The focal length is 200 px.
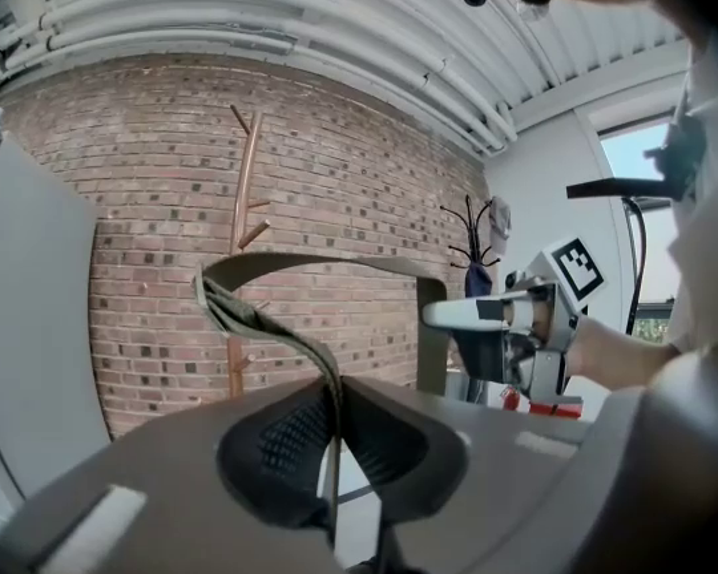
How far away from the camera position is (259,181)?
71.5 cm

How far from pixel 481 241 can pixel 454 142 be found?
0.908m

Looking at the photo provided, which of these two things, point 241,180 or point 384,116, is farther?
point 384,116

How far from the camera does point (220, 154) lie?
2.043ft

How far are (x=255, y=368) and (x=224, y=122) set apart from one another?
1.095 metres

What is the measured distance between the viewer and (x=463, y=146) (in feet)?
5.124

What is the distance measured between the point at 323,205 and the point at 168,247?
0.671 metres

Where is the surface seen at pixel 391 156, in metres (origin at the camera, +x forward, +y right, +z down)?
(1.084, 0.212, -0.791)

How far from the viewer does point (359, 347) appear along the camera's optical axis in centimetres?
94.3

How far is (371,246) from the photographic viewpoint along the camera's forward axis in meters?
0.987

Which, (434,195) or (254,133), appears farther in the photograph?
(434,195)

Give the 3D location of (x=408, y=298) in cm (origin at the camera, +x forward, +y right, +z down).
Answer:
(110.5, 27.7, 6.3)

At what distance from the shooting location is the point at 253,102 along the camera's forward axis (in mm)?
676

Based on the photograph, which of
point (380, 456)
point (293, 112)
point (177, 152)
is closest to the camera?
point (380, 456)

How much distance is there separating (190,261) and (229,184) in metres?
0.347

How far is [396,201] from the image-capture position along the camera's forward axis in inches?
42.71

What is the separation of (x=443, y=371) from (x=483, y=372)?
1.78 inches

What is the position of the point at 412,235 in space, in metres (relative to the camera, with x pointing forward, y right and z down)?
(1.136, 0.316, -0.296)

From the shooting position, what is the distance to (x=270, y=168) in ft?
2.413

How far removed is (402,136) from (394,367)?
4.766 feet

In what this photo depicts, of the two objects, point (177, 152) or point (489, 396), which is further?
point (489, 396)

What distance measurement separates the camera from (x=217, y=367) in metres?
0.629

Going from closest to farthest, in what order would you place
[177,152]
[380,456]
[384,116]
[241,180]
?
[380,456] → [241,180] → [177,152] → [384,116]
